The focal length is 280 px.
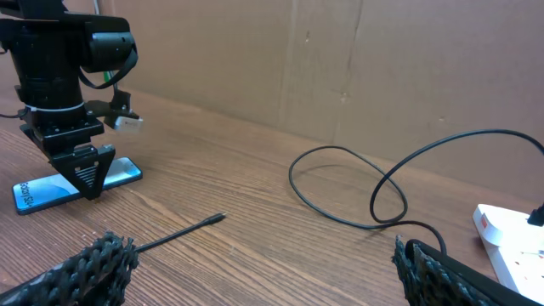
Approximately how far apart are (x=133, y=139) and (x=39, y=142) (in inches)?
9.81

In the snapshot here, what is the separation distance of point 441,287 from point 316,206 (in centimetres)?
33.9

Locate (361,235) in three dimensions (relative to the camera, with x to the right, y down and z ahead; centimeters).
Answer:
(12.3, 11.2, 36.7)

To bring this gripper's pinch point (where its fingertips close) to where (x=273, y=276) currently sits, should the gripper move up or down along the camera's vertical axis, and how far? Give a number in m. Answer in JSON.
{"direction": "down", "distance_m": 0.100}

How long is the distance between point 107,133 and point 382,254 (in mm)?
573

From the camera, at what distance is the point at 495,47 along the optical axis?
44.4 centimetres

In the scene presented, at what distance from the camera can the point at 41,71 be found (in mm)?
300

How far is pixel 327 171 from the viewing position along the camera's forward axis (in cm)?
51.9

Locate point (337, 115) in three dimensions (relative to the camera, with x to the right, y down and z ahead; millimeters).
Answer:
(149, -81, 608)

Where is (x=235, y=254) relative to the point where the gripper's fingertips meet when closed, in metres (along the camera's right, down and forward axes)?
(-0.039, 0.085, 0.226)

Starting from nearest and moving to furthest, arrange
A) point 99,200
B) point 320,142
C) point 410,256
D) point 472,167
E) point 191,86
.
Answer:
point 410,256, point 99,200, point 472,167, point 320,142, point 191,86

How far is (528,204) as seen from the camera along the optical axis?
474mm

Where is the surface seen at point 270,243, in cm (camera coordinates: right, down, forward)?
(0.2, 11.4, 34.2)

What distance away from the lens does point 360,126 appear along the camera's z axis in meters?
0.591

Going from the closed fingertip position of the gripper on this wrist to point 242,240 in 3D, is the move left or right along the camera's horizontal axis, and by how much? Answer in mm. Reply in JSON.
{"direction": "left", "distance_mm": 33}

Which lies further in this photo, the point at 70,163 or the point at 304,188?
the point at 304,188

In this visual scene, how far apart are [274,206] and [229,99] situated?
0.415 metres

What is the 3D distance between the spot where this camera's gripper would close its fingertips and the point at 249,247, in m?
0.251

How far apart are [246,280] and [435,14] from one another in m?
0.513

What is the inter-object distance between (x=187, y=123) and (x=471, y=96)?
0.590 meters

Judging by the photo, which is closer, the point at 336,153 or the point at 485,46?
the point at 485,46

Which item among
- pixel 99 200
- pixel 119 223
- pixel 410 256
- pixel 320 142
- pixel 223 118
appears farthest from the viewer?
pixel 223 118

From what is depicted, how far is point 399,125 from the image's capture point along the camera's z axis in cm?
55.5

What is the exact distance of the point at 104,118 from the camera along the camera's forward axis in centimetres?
39.8

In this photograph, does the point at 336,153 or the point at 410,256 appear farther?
the point at 336,153

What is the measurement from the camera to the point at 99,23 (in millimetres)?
323

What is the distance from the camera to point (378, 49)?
1.722ft
